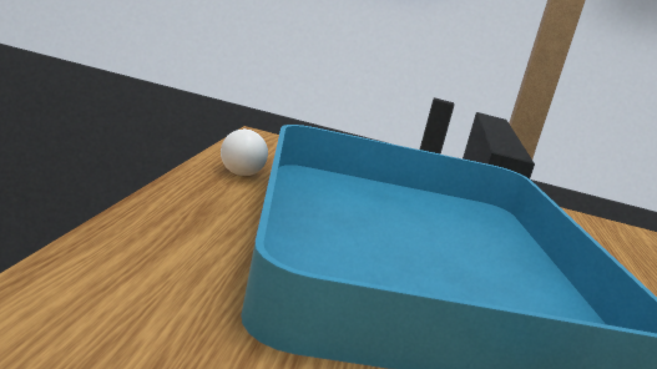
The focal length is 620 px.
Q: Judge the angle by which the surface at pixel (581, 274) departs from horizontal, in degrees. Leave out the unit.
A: 90
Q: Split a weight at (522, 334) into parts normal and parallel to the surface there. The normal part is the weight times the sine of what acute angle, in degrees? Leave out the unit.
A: 0
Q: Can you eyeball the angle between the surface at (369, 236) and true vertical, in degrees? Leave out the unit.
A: 90
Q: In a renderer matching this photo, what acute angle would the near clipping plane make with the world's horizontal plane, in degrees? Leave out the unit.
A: 73
